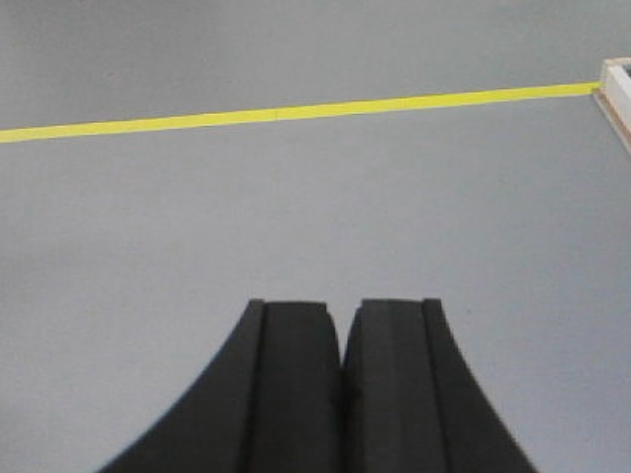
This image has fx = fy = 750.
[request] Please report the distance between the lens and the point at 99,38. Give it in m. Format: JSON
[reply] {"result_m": 2.24}
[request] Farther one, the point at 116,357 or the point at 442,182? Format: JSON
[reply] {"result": "point at 442,182"}
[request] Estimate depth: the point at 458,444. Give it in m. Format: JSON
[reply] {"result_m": 0.10}
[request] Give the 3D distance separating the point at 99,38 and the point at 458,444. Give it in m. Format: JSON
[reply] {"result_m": 2.33}
